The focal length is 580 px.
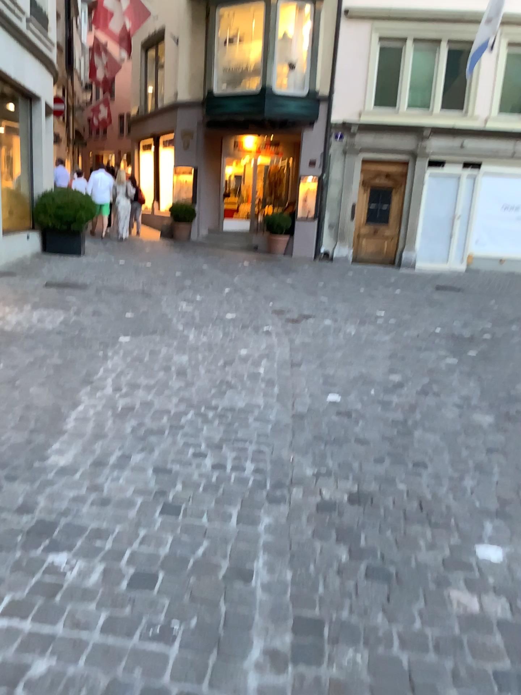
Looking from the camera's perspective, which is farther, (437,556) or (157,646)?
(437,556)

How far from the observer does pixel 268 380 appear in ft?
13.1

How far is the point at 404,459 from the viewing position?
2.89 metres

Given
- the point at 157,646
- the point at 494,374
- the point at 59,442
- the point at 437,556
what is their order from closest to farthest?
the point at 157,646, the point at 437,556, the point at 59,442, the point at 494,374

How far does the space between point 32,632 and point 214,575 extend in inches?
22.6

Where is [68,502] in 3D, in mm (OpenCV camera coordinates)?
(-760, 644, 2281)

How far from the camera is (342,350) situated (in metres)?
4.79

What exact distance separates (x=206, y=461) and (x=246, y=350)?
6.52 ft

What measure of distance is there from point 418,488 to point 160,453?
3.98ft

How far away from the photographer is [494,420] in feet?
11.3

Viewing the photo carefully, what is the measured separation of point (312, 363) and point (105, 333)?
173 cm

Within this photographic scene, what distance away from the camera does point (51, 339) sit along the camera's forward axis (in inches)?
176

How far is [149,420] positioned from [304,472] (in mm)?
941

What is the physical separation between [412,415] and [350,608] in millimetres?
1846

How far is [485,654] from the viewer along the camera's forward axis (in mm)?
1659

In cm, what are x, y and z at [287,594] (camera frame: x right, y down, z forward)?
(9, 82, 186)

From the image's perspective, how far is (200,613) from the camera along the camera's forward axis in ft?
5.70

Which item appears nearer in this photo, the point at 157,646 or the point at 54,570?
the point at 157,646

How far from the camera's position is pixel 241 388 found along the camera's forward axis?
3785 millimetres

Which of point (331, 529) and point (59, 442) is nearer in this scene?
point (331, 529)

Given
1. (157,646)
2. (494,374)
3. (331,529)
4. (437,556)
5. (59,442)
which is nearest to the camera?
(157,646)

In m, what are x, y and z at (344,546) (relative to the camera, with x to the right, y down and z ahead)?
(0.32, 0.76, 2.13)

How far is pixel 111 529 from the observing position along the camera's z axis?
2.12 meters
